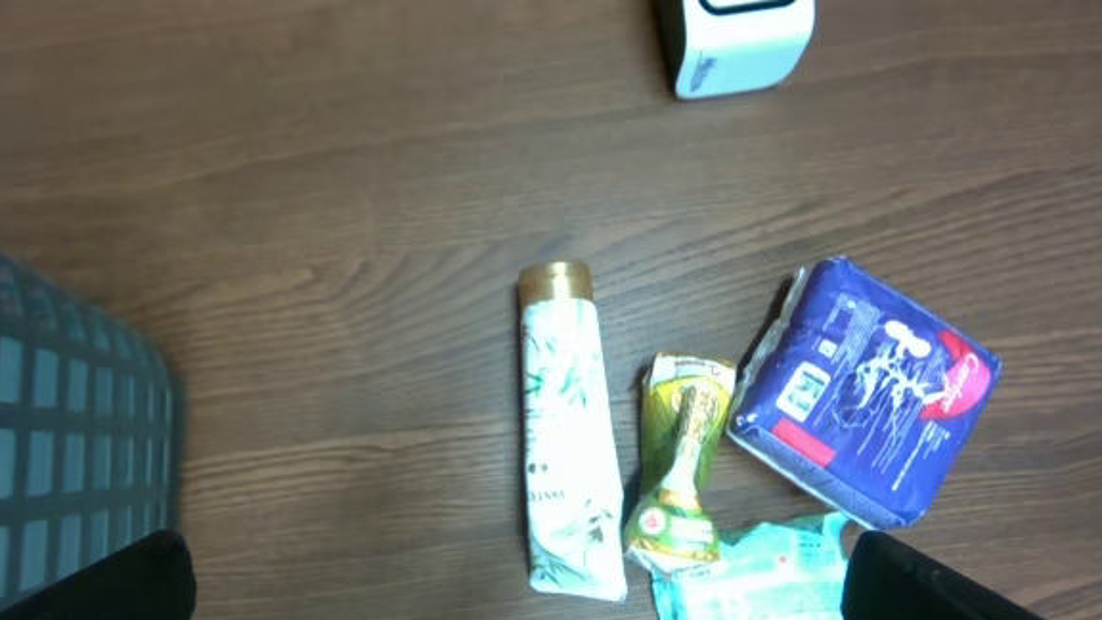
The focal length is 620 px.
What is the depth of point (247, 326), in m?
0.437
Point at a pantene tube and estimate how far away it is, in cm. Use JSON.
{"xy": [573, 485], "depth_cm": 37.6}
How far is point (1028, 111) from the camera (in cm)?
47.2
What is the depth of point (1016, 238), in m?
0.454
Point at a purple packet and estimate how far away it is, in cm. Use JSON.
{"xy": [867, 383], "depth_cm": 37.1}
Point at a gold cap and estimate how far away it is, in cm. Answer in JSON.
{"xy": [551, 280], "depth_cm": 40.0}
